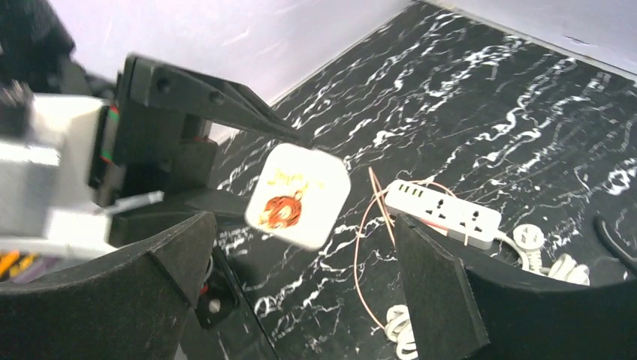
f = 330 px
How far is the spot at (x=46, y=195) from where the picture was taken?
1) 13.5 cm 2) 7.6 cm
1
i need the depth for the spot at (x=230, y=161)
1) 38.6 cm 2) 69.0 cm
2
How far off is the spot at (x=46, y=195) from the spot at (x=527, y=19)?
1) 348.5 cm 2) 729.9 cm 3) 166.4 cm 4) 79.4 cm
4
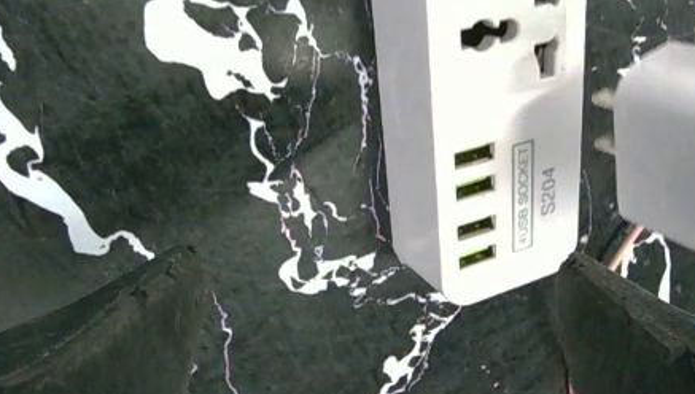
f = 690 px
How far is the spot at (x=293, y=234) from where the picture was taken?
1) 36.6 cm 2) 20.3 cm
2
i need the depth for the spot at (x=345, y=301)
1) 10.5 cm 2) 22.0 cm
2
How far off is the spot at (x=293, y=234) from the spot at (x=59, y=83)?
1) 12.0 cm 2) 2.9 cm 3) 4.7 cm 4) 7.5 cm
4
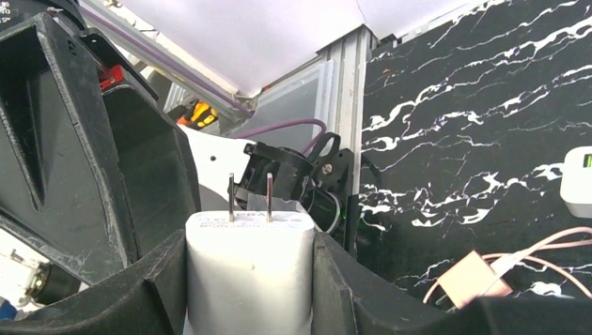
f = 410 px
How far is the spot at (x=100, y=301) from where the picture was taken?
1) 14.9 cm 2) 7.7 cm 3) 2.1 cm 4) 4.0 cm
2
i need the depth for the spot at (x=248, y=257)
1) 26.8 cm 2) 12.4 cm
2
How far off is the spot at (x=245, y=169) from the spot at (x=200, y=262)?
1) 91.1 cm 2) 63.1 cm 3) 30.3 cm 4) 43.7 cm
3
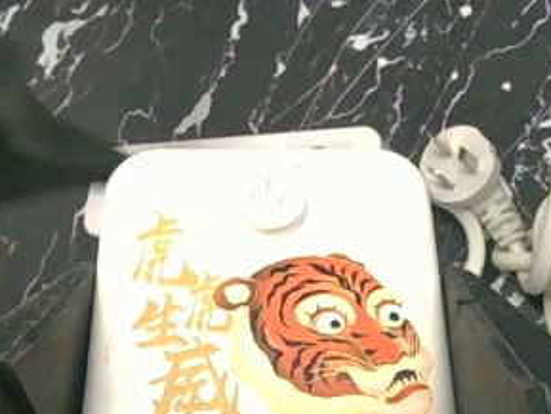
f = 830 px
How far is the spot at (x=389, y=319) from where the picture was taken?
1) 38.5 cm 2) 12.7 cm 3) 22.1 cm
2
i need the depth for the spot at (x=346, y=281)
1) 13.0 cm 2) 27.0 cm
1
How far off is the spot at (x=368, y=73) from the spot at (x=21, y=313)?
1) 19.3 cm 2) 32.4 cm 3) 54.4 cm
2
